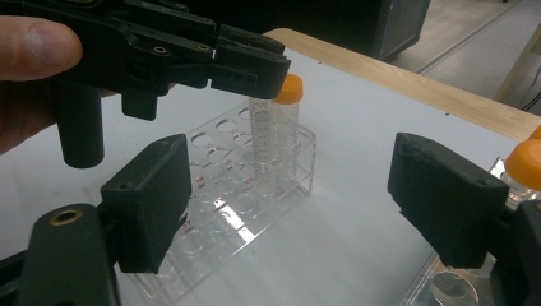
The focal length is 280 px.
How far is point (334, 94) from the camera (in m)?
0.378
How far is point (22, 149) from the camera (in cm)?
33.0
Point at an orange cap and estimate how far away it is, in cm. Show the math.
Location: (290, 96)
Edges: (285, 103), (298, 77)
Size in the image = sqrt((298 - 285)^2 + (103 - 77)^2) = 29 px
True size: about 1.9 cm
Depth = focal length * true size / size in the image = 280 * 1.9 / 29 = 18.3 cm
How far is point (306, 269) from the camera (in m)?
0.214
